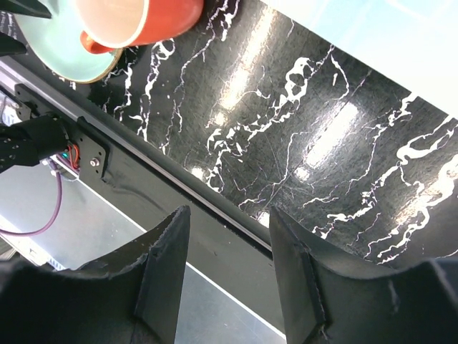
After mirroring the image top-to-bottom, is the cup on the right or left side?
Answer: Left.
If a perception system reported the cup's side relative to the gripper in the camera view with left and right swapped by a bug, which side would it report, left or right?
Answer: Right.
